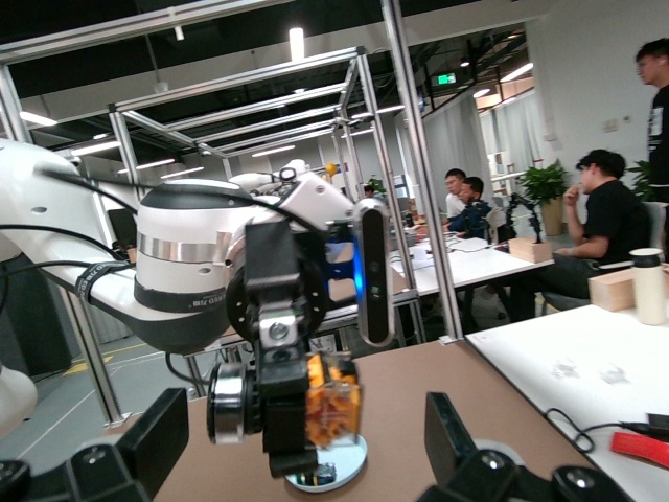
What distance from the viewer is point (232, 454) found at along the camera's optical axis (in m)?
0.97

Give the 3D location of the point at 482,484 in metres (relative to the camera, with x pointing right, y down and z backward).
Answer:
(0.034, 0.055, -0.095)

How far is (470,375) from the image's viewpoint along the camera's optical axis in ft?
3.60

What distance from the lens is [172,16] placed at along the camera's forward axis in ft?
4.06

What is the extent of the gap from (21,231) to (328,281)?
0.34 m

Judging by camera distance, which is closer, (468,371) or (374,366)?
(468,371)

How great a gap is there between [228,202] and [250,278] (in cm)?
10.2

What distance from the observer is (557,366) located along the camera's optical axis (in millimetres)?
1060

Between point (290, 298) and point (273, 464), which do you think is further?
point (290, 298)

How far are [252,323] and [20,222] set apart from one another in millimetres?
318

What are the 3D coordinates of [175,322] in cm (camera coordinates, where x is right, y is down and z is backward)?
(-15.0, 6.5, -37.2)

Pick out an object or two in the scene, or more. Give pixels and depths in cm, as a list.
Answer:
- switch (329,403): 25.7 cm

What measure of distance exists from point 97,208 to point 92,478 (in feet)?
1.56

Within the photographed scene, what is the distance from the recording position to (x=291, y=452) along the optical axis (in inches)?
9.71

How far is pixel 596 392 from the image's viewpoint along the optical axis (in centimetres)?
91.9

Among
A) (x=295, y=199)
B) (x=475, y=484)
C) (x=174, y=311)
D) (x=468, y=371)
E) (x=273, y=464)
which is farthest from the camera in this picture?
(x=468, y=371)

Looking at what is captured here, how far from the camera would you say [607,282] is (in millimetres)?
1327

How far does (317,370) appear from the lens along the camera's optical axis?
0.876 ft
